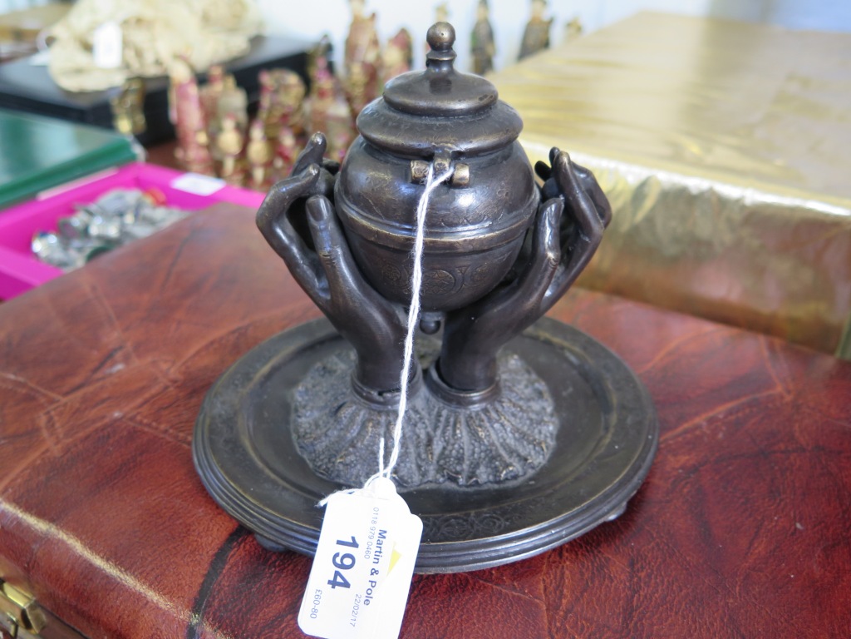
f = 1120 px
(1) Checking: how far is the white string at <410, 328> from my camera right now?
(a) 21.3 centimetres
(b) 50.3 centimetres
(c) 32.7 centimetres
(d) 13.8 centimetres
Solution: (c) 32.7 centimetres
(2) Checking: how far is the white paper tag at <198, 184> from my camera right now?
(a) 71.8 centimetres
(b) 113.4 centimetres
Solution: (a) 71.8 centimetres
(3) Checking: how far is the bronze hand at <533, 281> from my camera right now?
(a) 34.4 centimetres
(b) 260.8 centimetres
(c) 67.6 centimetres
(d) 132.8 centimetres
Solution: (a) 34.4 centimetres
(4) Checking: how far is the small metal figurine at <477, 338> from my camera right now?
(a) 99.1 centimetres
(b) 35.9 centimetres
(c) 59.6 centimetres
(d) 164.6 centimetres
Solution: (b) 35.9 centimetres
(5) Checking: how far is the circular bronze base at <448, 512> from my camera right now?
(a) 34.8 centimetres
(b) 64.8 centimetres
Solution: (a) 34.8 centimetres
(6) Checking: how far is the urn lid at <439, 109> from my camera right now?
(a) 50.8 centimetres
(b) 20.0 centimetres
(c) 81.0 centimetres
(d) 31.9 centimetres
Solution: (d) 31.9 centimetres
